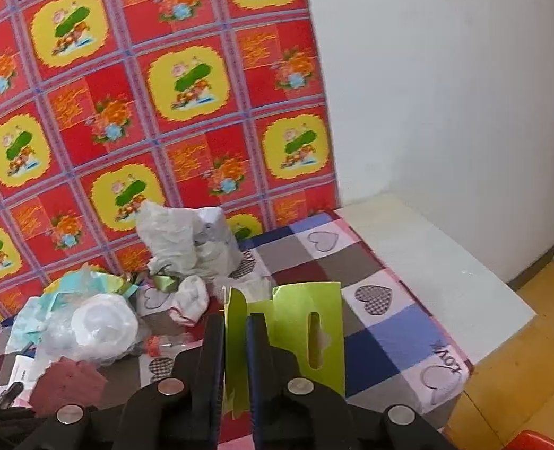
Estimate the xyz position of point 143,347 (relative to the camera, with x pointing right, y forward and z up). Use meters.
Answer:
(-0.184, 0.408, -0.172)

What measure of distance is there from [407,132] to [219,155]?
0.381m

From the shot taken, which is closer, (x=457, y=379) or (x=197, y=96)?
(x=457, y=379)

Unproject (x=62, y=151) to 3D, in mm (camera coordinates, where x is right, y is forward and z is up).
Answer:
(-325, 413, 117)

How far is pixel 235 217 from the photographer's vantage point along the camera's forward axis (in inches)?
22.58

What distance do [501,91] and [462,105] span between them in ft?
0.582

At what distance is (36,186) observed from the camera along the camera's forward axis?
1.370 feet

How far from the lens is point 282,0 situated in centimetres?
42.0

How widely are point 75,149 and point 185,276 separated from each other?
26.7 centimetres

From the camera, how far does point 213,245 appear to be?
444 millimetres

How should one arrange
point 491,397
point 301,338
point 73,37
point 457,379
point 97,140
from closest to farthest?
point 301,338 → point 457,379 → point 73,37 → point 97,140 → point 491,397

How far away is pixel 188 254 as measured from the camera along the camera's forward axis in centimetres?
43.7

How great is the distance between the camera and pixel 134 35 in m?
0.378

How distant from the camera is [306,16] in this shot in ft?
1.459

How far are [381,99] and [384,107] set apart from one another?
0.059 ft

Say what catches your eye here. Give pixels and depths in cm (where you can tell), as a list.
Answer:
- red floral panel (111, 95): 40.6 cm
- white-and-green carton (291, 334)

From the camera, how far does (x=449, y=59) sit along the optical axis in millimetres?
561

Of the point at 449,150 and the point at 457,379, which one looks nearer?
the point at 457,379
